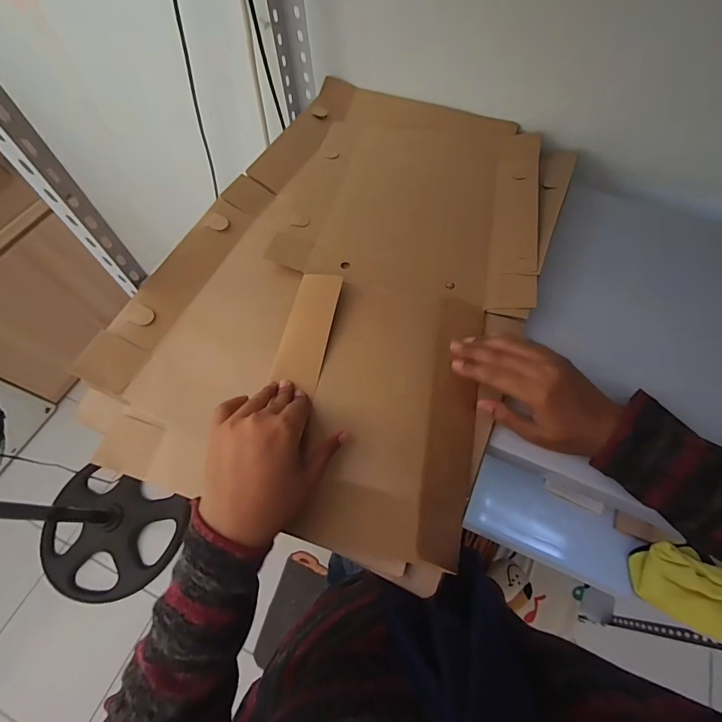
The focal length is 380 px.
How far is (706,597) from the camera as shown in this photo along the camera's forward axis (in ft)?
1.884

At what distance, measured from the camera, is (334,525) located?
12.51 inches

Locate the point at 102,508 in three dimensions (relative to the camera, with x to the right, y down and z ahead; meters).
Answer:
(-0.851, 0.487, 1.291)

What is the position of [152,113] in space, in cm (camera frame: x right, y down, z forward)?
(-53.8, -64.2, 98.2)

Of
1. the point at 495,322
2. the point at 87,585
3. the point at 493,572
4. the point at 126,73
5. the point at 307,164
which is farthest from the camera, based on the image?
the point at 87,585

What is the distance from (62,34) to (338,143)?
755 mm

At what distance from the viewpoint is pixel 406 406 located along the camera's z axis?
0.337 m

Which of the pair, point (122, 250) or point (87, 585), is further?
point (87, 585)

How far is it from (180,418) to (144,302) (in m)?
0.130

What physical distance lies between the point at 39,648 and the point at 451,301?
1.656m

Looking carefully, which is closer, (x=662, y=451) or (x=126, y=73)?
(x=662, y=451)

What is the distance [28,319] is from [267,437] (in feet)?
4.908

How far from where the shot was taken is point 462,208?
474 millimetres

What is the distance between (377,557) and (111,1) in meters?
1.151

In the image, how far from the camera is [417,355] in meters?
0.358

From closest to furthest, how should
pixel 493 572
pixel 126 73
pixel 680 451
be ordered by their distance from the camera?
pixel 680 451 → pixel 493 572 → pixel 126 73

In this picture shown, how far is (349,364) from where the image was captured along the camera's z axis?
367mm

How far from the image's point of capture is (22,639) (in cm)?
123.0

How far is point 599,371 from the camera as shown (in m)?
0.735

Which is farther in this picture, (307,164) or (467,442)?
(307,164)

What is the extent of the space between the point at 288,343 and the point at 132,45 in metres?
0.954

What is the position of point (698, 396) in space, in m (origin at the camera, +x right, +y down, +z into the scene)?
(0.610, 0.064, 0.659)

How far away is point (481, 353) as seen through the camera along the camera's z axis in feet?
1.111
